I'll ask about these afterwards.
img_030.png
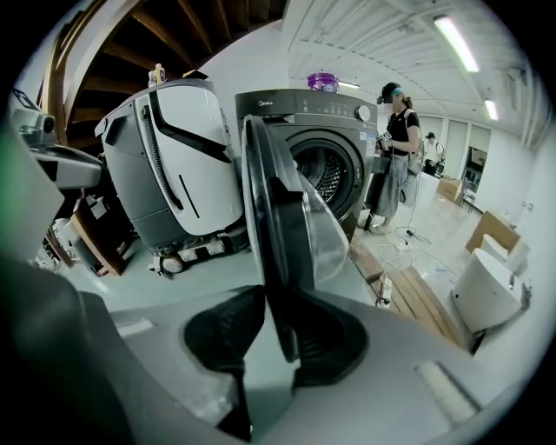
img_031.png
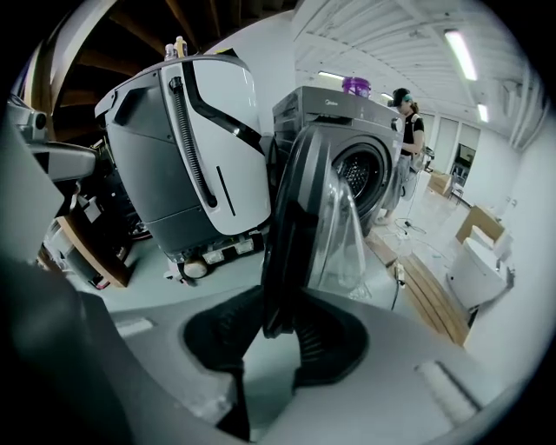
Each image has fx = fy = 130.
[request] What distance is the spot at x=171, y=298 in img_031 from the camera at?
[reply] ~60.1 cm
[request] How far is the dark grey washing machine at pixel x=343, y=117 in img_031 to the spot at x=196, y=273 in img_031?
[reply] ~104.3 cm
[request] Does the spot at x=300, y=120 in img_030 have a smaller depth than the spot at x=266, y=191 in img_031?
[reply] yes
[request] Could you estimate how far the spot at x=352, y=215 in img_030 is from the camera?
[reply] ~67.0 cm
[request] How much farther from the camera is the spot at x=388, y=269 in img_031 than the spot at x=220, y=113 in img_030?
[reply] 21.9 cm
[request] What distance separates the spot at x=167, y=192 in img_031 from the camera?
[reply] ~42.4 cm
